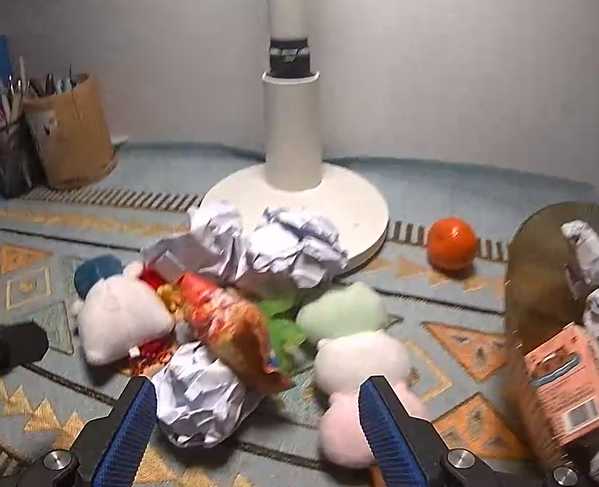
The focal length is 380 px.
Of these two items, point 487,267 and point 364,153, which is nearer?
point 487,267

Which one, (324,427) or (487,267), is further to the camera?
(487,267)

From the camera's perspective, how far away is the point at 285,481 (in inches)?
6.40

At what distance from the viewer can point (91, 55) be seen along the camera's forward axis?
1.221ft

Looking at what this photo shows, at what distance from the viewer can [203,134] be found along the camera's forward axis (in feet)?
1.360

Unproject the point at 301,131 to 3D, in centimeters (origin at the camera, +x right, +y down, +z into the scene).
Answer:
(0.3, -9.1, 30.3)

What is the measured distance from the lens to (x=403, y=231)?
321 mm

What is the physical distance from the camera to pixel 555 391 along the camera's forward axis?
15.2cm

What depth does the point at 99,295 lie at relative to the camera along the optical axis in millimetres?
207

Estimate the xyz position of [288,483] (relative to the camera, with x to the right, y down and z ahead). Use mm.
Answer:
(-2, 118, 162)

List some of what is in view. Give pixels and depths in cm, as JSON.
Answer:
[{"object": "pink plush", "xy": [350, 422], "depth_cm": 16.4}, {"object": "red snack bag", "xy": [226, 323], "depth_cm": 17.2}, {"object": "paper ball", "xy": [201, 391], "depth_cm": 15.7}, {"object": "woven basket", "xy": [536, 279], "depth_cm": 21.6}, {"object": "pink carton", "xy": [573, 391], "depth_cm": 14.5}]

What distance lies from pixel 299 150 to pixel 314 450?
0.230 m

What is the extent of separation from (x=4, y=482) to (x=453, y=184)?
39.6 cm

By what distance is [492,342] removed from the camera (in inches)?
9.05

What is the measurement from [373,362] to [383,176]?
23.2 cm

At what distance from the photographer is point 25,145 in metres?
0.376

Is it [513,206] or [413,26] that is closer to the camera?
[413,26]

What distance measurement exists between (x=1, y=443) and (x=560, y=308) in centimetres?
38.9
